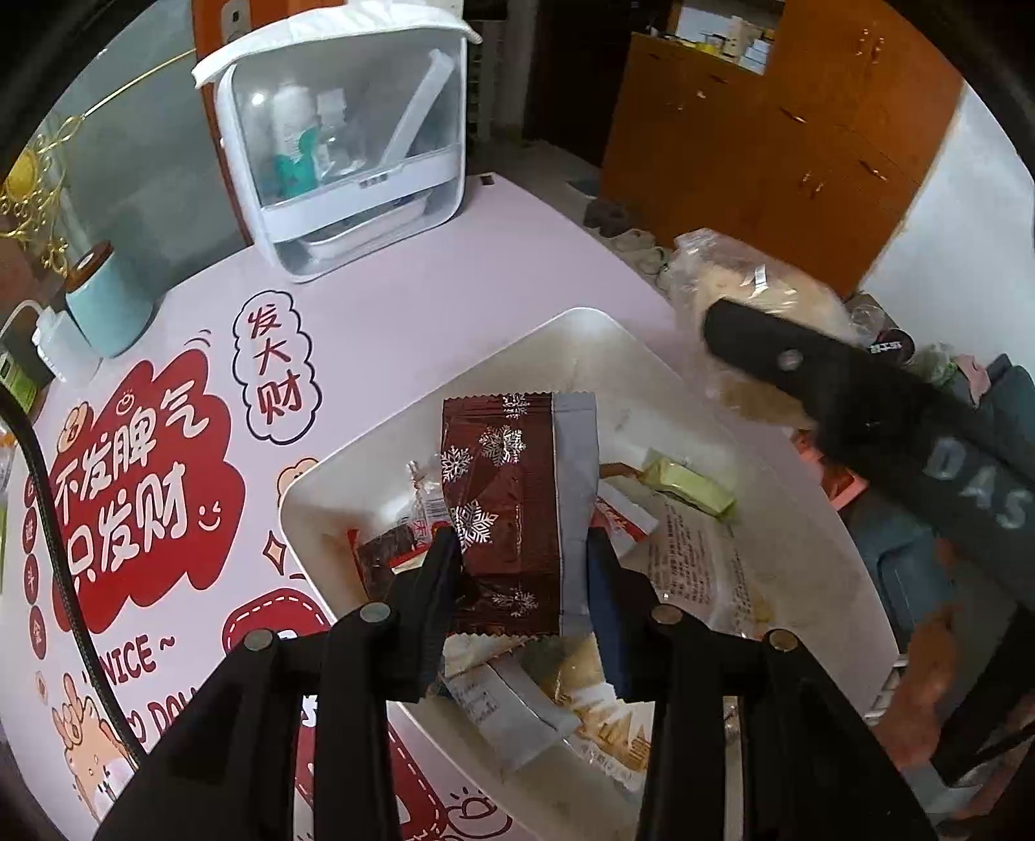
The brown snowflake-printed snack packet located at (519,457) is approximately 1.6in in width.
Measured end to end, the brown snowflake-printed snack packet located at (519,457) is approximately 3.0in.
Of the brown snowflake-printed snack packet located at (519,457) and the white bin located at (396,200), the more remote from the camera is the white bin.
